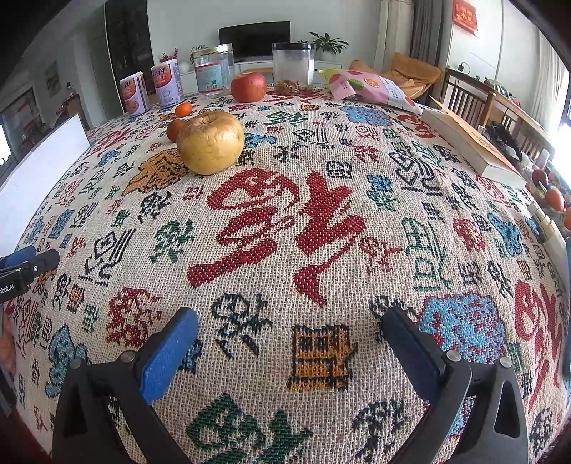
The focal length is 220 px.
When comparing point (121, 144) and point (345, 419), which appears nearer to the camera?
point (345, 419)

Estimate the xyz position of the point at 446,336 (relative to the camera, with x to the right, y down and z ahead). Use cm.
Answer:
(9.4, 5.4, 9.8)

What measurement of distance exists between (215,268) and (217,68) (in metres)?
0.452

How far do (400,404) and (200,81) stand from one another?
582 millimetres

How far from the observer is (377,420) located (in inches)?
2.97

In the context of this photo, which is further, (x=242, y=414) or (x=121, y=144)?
(x=121, y=144)

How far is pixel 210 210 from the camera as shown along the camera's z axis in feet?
0.534

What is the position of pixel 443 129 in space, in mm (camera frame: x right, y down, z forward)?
(270, -204, 273)

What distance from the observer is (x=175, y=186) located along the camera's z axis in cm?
18.6

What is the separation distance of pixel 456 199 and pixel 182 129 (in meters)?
0.273

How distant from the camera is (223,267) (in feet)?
0.434

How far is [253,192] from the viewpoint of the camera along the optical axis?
175 millimetres

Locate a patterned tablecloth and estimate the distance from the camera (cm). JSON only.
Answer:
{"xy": [285, 232], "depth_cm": 14.8}

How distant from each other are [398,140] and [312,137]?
0.116 metres

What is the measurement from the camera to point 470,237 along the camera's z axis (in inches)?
5.65

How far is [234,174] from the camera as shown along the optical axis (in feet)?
0.627

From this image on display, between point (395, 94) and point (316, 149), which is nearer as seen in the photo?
point (316, 149)

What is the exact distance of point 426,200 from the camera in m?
0.172
